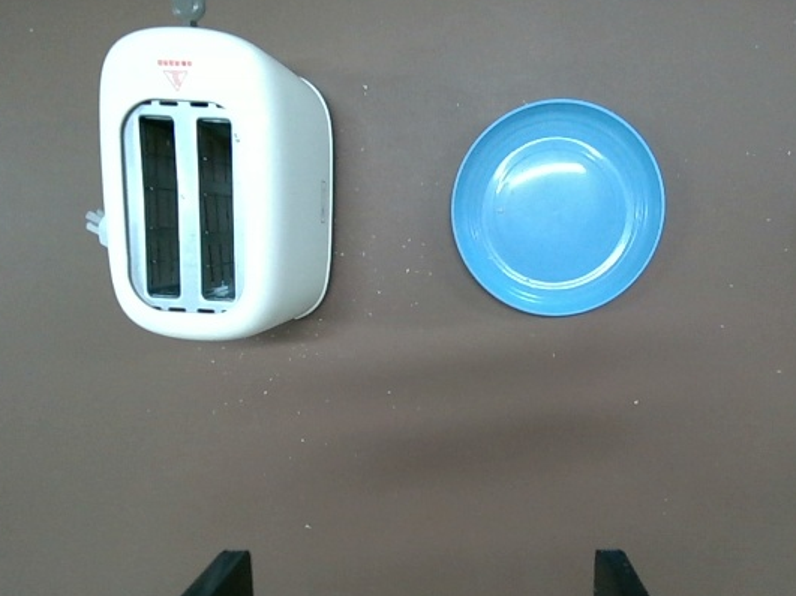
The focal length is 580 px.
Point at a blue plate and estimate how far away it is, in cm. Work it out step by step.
Pixel: (558, 187)
Edges: (557, 101), (557, 315)
Size in pixels = 315 - 101 = 214 px
Real size ≈ 19.7 cm
Distance = focal length · real size / size in pixels = 580 · 19.7 / 214 = 53.4 cm
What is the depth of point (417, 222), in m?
0.572
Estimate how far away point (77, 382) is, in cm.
61.5
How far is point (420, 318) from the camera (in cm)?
59.1
